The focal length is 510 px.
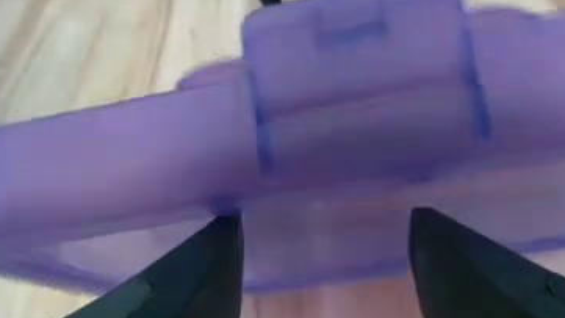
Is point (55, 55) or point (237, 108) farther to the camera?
point (55, 55)

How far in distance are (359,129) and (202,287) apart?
37 mm

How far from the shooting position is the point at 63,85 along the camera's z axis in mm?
425

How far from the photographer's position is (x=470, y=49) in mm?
85

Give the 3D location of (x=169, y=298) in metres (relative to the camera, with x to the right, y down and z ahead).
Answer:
(-0.015, 0.018, 0.067)

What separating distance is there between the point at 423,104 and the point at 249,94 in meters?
0.030

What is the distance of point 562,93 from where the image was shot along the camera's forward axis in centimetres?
8.2

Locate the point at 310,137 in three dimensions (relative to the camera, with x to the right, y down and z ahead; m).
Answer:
(0.005, -0.004, 0.088)

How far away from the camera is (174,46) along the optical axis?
42.7 cm

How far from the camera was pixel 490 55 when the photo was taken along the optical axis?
0.277ft

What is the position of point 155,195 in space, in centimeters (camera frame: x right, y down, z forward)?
(-2.3, 0.6, 9.1)

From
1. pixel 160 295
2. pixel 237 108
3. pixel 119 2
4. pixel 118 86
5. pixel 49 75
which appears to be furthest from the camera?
pixel 119 2

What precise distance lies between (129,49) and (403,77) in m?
0.394

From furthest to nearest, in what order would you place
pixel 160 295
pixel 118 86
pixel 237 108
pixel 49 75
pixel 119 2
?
pixel 119 2 > pixel 49 75 > pixel 118 86 > pixel 237 108 > pixel 160 295

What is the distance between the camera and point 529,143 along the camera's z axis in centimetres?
8.4

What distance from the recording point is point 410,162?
0.086 meters

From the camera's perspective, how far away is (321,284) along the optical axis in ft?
0.798

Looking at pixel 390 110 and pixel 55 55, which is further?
pixel 55 55

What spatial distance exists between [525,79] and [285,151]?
4.2 centimetres

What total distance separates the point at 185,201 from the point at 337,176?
2.8 centimetres

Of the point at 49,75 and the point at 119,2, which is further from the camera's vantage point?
the point at 119,2

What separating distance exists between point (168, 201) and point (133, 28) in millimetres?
408

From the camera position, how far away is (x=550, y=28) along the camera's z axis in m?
0.084
